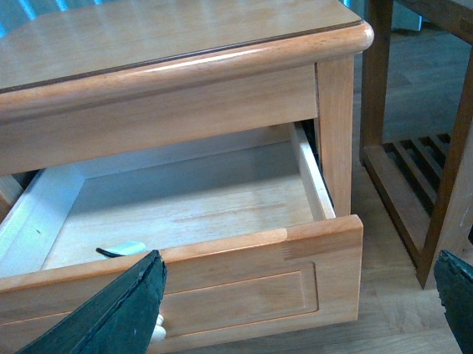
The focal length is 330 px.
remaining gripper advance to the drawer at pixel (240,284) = 128 millimeters
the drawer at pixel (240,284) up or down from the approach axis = down
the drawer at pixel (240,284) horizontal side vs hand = left
